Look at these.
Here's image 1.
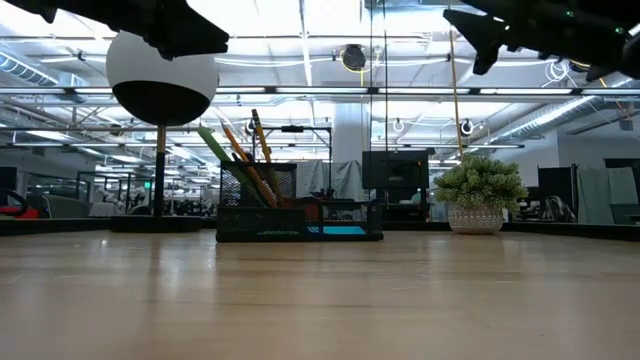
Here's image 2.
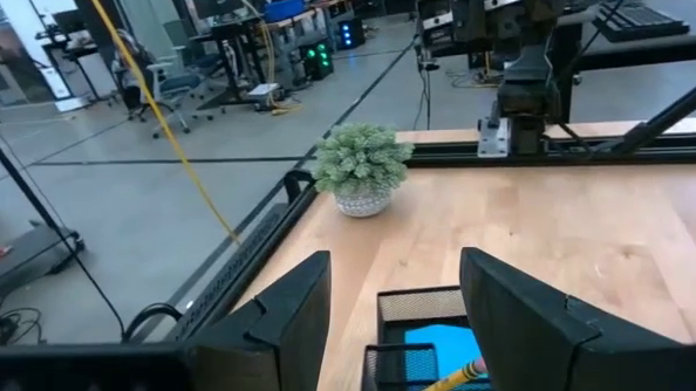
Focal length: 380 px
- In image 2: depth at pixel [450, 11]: 0.402m
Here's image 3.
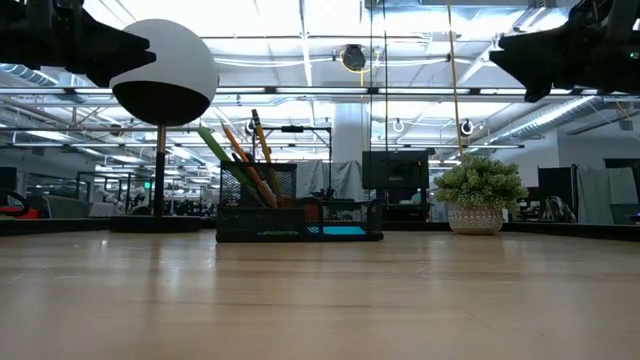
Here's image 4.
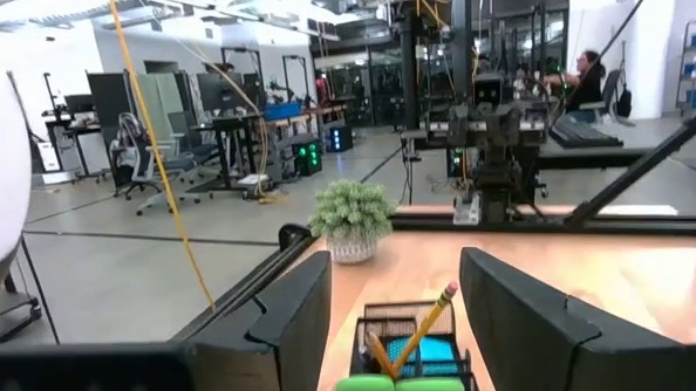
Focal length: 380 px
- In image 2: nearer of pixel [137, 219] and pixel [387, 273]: pixel [387, 273]
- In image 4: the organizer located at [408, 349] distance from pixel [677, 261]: 0.539m
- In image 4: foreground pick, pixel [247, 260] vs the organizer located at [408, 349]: the organizer located at [408, 349]
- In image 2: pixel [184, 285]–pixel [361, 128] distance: 1.784m
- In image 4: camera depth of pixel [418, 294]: 0.564m
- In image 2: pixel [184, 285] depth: 2.017m
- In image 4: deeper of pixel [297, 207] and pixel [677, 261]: pixel [297, 207]
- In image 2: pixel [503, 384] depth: 0.080m
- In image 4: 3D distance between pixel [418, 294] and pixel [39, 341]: 2.568m
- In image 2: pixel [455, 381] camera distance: 0.213m
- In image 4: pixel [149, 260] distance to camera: 3.186m
